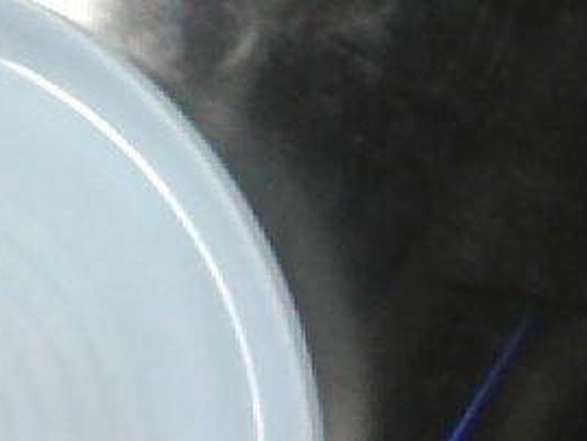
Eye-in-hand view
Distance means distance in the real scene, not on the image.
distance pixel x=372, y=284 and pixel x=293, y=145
29 millimetres
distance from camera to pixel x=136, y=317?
199 millimetres
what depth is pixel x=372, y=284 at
192 millimetres
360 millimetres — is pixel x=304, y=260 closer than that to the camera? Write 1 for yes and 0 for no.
1
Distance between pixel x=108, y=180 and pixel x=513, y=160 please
72 millimetres
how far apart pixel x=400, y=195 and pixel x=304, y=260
20 millimetres
